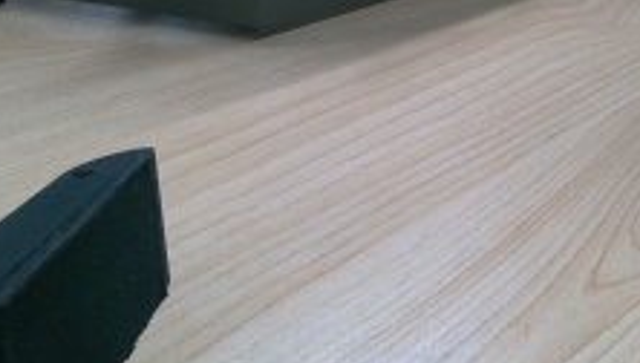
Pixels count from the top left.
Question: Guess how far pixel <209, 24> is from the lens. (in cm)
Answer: approx. 31.0 centimeters

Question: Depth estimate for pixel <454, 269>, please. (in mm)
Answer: approx. 203 millimeters

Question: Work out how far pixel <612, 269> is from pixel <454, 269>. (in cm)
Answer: approx. 5.6 centimeters

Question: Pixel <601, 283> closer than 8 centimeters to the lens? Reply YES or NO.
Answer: NO

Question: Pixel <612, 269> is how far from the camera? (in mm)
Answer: approx. 207 millimeters

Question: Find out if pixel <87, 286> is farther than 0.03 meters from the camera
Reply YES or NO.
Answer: YES

